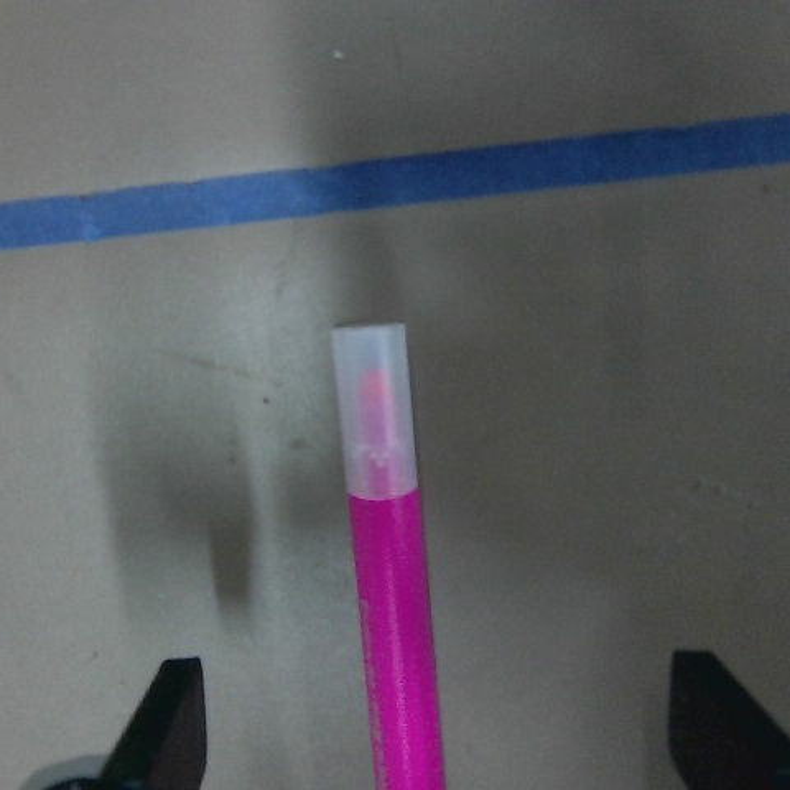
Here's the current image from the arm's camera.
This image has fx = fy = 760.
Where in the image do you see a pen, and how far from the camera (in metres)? 395,609, 0.17 m
